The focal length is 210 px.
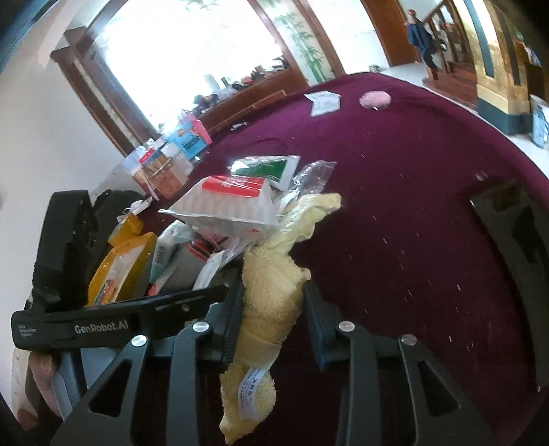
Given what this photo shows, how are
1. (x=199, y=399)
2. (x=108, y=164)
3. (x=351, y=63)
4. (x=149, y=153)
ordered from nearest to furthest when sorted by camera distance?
(x=199, y=399)
(x=149, y=153)
(x=108, y=164)
(x=351, y=63)

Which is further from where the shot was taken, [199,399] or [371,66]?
[371,66]

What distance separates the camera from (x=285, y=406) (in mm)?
102

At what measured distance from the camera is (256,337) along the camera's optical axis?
96mm

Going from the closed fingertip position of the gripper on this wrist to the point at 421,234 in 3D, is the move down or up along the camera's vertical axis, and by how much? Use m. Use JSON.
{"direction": "up", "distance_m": 0.034}

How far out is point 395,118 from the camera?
258 mm

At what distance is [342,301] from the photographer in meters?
0.136

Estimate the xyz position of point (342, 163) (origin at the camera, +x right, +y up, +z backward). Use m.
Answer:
(0.085, 0.083, -0.242)

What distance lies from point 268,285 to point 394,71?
4.360 meters

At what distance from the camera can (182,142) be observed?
0.542m

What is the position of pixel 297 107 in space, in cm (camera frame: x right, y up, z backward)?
(6.5, 34.1, -51.1)

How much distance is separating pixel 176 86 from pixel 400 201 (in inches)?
67.01

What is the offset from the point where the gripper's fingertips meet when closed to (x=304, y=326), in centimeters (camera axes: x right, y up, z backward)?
(2.1, -3.1, -0.8)

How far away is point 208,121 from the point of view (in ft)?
3.876

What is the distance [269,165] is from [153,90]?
1.708 metres

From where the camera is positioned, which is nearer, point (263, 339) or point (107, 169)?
point (263, 339)

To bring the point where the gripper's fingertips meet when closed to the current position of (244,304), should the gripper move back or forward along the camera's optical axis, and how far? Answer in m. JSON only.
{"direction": "back", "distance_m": 0.027}

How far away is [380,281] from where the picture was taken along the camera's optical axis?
0.131 meters

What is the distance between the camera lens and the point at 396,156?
0.667ft

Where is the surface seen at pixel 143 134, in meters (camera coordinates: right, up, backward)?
(-1.053, 0.781, -1.342)

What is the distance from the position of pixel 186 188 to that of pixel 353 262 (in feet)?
1.464

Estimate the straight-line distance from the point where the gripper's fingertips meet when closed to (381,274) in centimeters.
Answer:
7.5

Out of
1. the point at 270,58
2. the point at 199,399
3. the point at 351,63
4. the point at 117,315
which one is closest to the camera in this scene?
the point at 199,399

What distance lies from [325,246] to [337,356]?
0.120m

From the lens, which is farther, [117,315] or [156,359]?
[117,315]

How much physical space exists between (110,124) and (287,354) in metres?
2.020

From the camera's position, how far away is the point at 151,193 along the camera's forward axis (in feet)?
1.775
